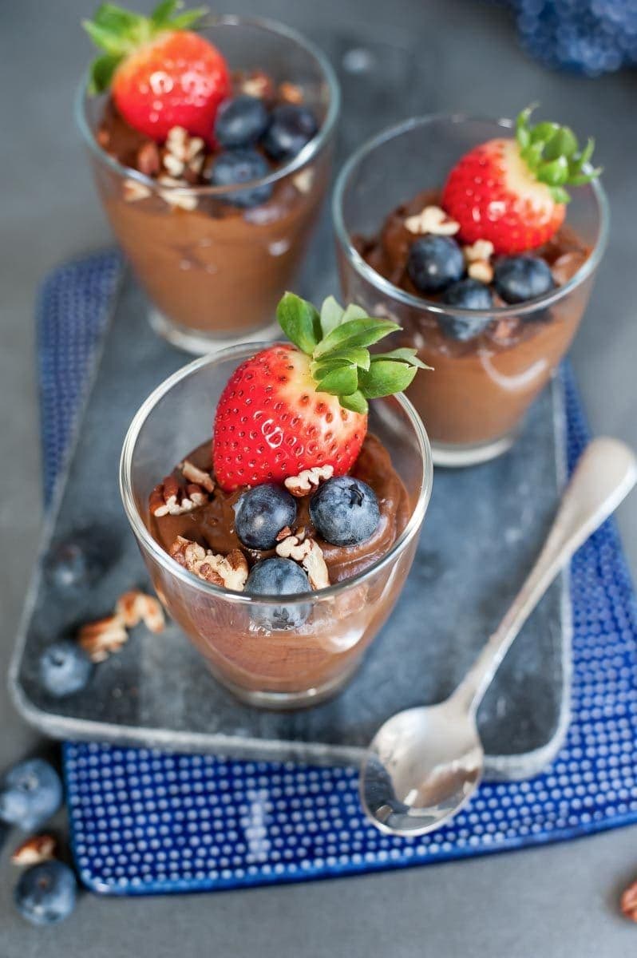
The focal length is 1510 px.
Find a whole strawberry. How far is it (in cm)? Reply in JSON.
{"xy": [305, 394], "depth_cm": 34.8}
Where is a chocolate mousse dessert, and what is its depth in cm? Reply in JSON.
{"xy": [292, 503], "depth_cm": 34.8}
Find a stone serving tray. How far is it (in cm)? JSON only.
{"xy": [423, 614], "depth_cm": 42.1}
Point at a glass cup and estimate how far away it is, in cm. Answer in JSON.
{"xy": [240, 612], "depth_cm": 34.1}
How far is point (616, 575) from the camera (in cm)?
43.7
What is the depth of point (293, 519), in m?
0.349
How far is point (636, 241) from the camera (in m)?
0.538
